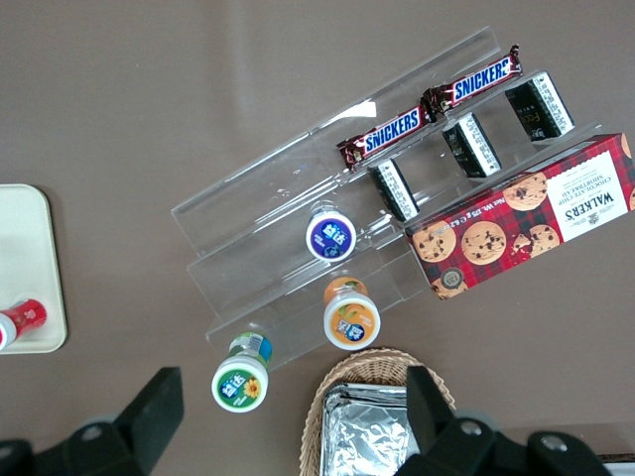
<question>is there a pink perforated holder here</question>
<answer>No.</answer>
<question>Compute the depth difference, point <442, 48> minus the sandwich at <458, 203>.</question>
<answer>I don't see any sandwich in this image.</answer>
